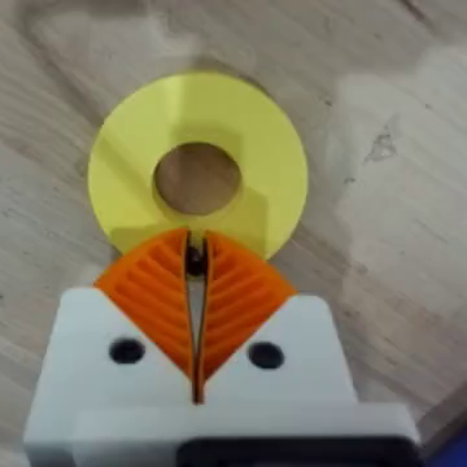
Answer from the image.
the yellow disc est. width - 2.9in.
